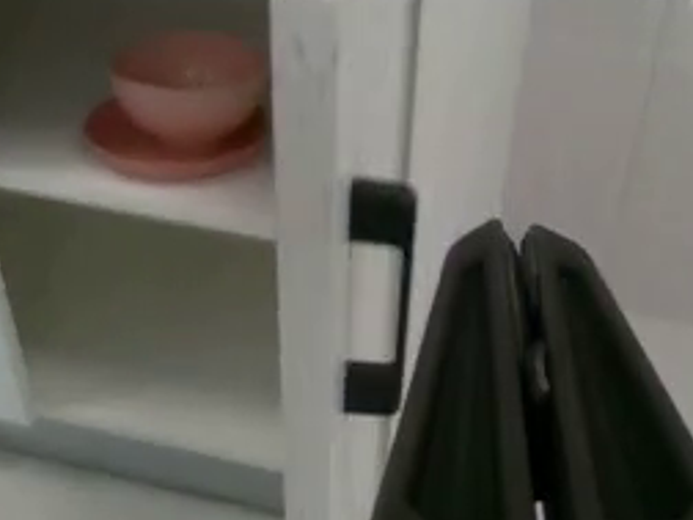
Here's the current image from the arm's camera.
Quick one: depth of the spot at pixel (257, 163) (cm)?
80.5 centimetres.
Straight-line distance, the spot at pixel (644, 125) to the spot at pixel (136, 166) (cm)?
70.7 centimetres.
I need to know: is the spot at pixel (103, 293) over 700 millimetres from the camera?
Yes.
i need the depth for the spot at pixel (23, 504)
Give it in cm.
99.8 centimetres.
